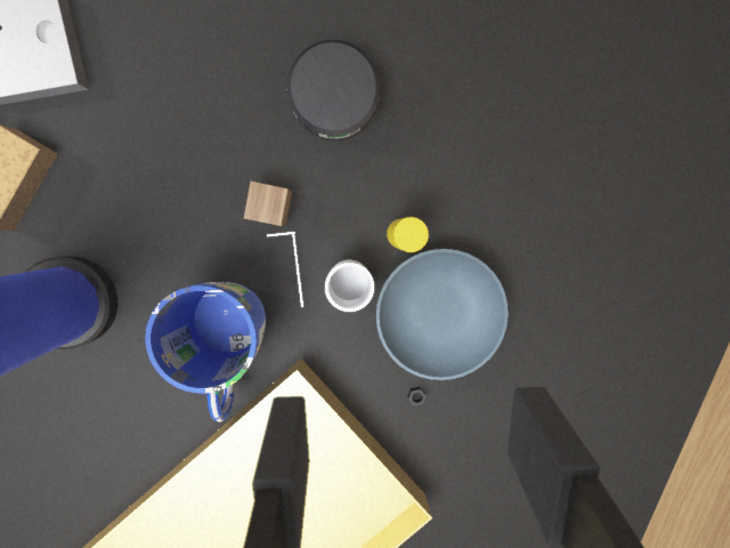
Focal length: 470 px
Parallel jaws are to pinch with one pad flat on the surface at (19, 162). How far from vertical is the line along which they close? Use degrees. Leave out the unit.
0
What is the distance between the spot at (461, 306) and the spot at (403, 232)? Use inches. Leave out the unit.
4.8
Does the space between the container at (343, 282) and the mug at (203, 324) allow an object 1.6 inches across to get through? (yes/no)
Yes
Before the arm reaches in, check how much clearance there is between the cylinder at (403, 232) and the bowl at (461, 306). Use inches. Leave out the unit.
0.3
